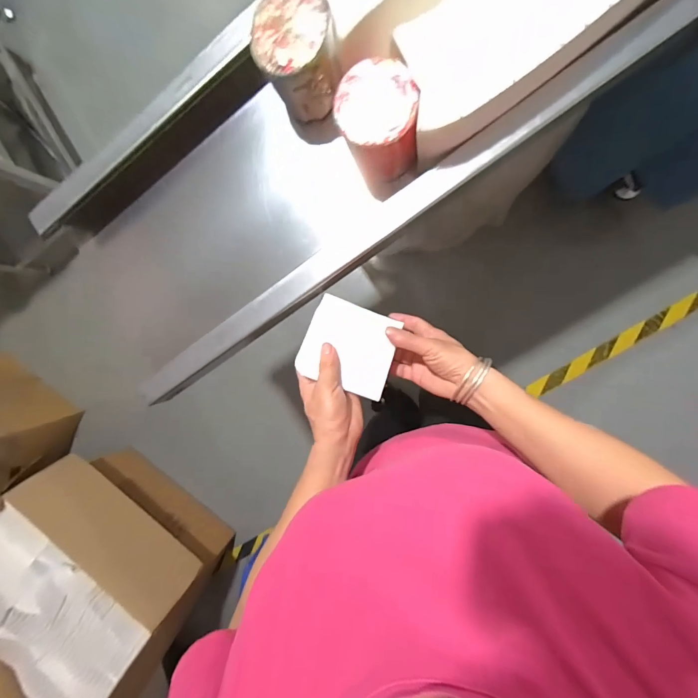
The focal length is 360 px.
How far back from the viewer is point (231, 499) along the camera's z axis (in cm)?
155.2

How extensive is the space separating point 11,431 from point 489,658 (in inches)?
67.80

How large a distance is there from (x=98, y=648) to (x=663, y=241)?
6.926 feet

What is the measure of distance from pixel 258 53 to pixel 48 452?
169.4cm

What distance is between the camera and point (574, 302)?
4.632 ft

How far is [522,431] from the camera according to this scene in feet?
1.263

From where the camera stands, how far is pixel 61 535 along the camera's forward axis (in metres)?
1.261

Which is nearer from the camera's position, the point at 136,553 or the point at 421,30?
the point at 421,30

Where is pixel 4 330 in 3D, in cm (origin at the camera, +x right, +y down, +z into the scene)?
(-153.1, -8.3, 159.7)

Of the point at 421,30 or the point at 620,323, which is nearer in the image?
the point at 421,30

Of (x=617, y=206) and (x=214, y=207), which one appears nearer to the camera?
(x=214, y=207)

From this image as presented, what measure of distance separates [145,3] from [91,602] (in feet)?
6.875

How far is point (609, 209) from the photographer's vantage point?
3.884 feet

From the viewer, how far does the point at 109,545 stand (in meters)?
1.416

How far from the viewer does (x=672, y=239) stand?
119.4cm

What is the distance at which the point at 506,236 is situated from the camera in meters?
1.327

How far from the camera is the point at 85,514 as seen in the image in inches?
52.32

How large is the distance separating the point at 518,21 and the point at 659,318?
4.052 ft

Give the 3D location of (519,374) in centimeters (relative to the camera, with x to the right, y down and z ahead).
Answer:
(75.3, 11.1, 158.6)

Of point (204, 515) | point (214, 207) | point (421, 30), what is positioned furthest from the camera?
point (204, 515)

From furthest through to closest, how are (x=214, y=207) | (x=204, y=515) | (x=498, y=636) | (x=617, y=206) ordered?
1. (x=204, y=515)
2. (x=617, y=206)
3. (x=214, y=207)
4. (x=498, y=636)

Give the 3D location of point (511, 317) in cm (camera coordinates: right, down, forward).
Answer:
(67.9, -13.2, 149.9)

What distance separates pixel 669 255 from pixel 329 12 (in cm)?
142.0
